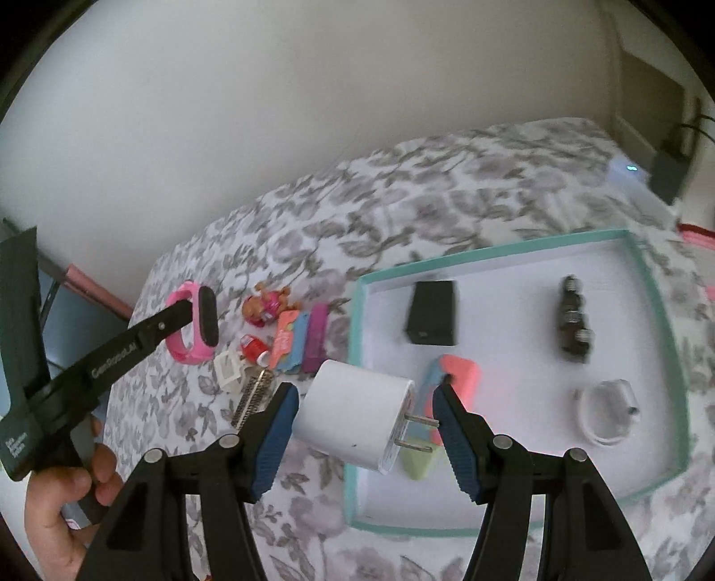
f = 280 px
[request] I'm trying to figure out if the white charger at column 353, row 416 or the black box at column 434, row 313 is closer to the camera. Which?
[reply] the white charger
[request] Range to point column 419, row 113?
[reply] about 38.0 centimeters
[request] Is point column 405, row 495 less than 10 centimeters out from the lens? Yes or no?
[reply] no
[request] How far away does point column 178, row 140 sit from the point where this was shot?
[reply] about 42.4 centimeters
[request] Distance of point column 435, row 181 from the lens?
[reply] about 33.1 centimeters
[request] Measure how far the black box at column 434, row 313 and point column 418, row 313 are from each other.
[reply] about 1.4 centimeters
